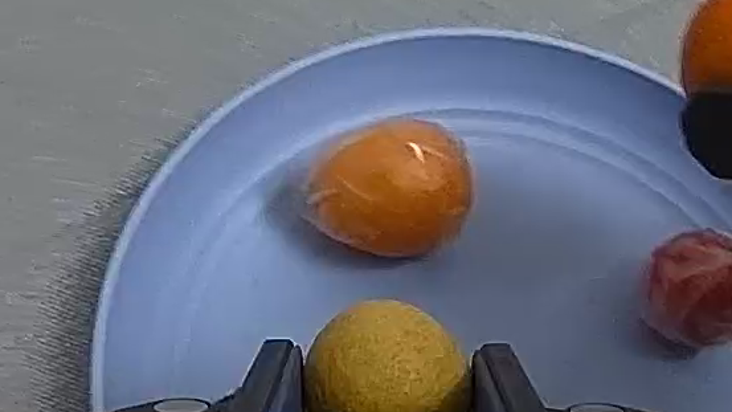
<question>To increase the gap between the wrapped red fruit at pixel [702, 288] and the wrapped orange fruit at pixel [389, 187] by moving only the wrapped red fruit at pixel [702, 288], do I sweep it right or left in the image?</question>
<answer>right</answer>
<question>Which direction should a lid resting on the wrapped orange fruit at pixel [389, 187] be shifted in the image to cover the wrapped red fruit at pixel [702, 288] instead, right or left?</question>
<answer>right</answer>
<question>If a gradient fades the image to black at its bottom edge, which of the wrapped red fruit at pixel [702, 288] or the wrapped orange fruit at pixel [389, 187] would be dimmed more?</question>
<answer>the wrapped red fruit</answer>
